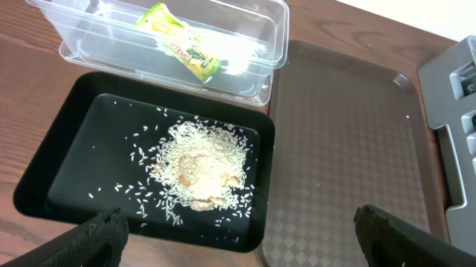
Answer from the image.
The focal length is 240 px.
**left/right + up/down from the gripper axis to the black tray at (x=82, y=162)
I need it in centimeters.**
20.0 cm to the left / 9.4 cm down.

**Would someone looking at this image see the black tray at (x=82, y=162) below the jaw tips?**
No.

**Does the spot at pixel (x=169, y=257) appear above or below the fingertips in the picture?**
Below.

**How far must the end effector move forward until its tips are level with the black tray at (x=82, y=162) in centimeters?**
~18.5 cm.

